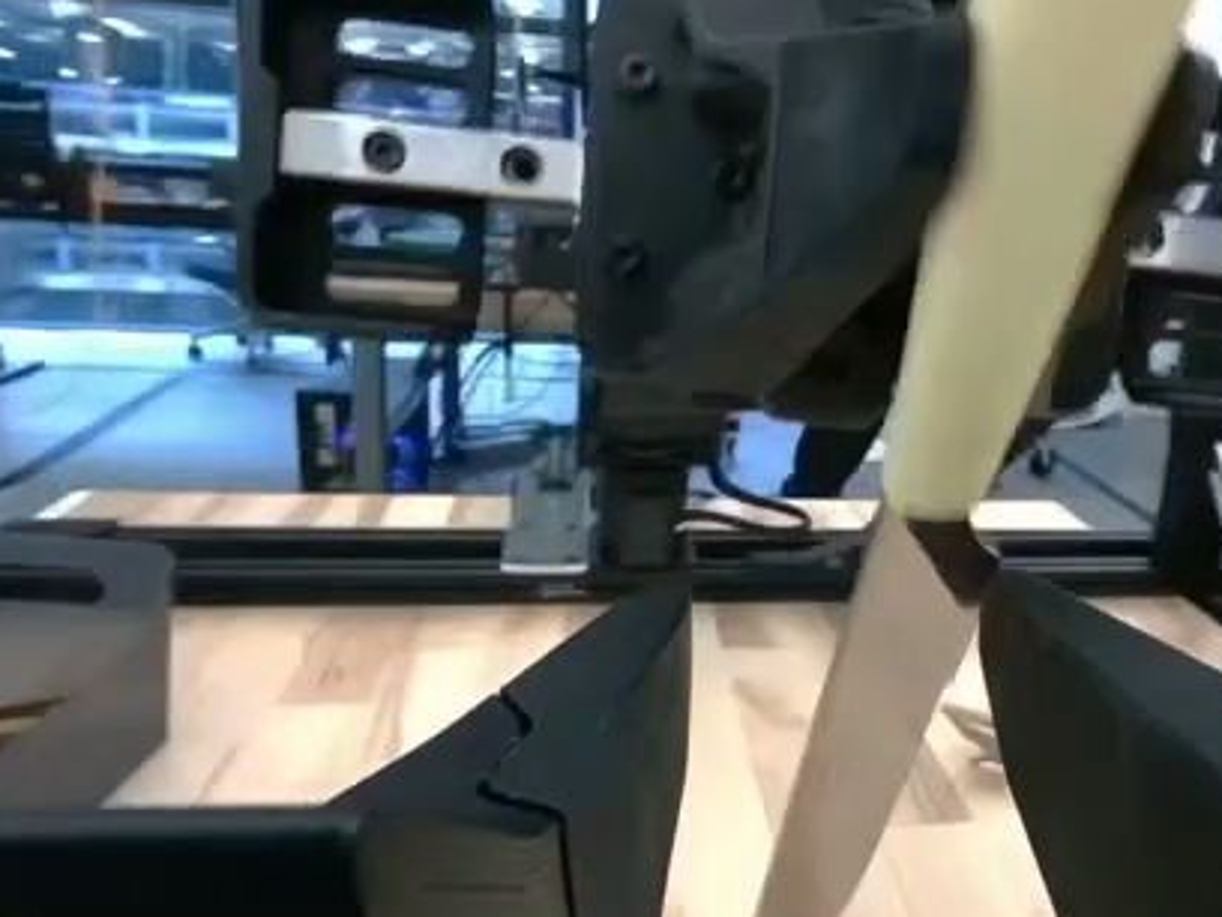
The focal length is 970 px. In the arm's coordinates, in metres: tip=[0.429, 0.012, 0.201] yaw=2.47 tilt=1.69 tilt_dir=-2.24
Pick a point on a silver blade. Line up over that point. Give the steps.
Silver blade: at (915, 612)
Going straight down, the gripper lands at: (839, 616)
Error right in the image ≈ 0.007 m
Error up in the image ≈ -0.007 m
Image right, in the arm's axes = (cos(yaw), sin(yaw)) = (cos(2.47), sin(2.47)) = (-0.783, 0.622)
Image up, in the arm's axes = (-sin(yaw), cos(yaw)) = (-0.622, -0.783)
Move = error right × image right + error up × image up = 0.007 × (-0.783, 0.622) + (-0.007) × (-0.622, -0.783) = (-0.001, 0.010) m
Goal = tip + move = (0.429, 0.012) + (-0.001, 0.010) = (0.428, 0.022) m
Length of the move = √((-0.001)² + 0.010²) = 0.010 m
Already lined up (within 0.02 m)? 0.010 < 0.02, so yes
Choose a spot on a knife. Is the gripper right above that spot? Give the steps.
Knife: at (1076, 46)
Going straight down, the gripper lands at: (839, 616)
Error right in the image ≈ 0.011 m
Error up in the image ≈ -0.027 m, ignoring height (the point only appears above the landing spot because of the viewpoint)
Image right, in the arm's axes = (cos(yaw), sin(yaw)) = (cos(2.47), sin(2.47)) = (-0.783, 0.622)
Image up, in the arm's axes = (-sin(yaw), cos(yaw)) = (-0.622, -0.783)
Move = error right × image right + error up × image up = 0.011 × (-0.783, 0.622) + (-0.027) × (-0.622, -0.783) = (0.008, 0.028) m
Goal = tip + move = (0.429, 0.012) + (0.008, 0.028) = (0.437, 0.040) m
Length of the move = √(0.008² + 0.028²) = 0.029 m
Lined up (within 0.02 m)? 0.029 ≥ 0.02, so no
